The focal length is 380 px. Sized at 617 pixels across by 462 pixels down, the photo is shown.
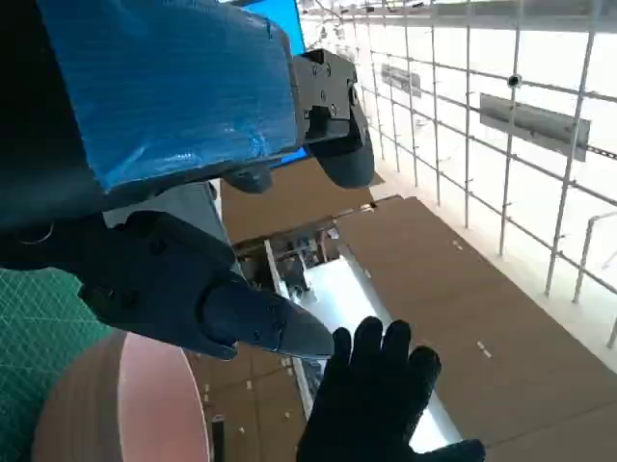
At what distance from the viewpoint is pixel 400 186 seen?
469.4 centimetres

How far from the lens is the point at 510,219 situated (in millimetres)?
3233

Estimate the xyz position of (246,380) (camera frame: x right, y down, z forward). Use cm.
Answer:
(-38.4, 93.3, 238.5)

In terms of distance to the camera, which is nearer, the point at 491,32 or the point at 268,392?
the point at 268,392

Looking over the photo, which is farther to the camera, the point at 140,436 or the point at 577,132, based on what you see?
the point at 577,132

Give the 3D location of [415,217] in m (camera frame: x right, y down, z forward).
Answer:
(1.019, -0.153, 3.542)

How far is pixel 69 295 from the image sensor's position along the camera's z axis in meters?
0.403

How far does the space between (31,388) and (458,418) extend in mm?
2027

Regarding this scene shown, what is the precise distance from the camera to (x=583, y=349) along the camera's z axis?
205.1cm

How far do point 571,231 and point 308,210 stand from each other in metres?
2.458

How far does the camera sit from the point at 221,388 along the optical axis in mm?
2364

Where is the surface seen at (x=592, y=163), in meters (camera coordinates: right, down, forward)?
(1.831, -0.452, 2.403)

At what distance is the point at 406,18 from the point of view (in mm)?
3994

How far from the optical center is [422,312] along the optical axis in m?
2.540

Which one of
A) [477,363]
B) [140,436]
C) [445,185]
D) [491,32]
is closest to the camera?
[140,436]

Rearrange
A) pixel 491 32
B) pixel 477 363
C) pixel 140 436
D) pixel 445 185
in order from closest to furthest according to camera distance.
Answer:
pixel 140 436 → pixel 477 363 → pixel 491 32 → pixel 445 185

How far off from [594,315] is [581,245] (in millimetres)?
479

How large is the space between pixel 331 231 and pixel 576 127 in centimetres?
233.8

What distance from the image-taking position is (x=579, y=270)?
2673 mm

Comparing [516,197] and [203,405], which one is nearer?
[203,405]

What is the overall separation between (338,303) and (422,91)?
2519 millimetres

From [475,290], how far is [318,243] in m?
1.857

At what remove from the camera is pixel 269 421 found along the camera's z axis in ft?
6.948
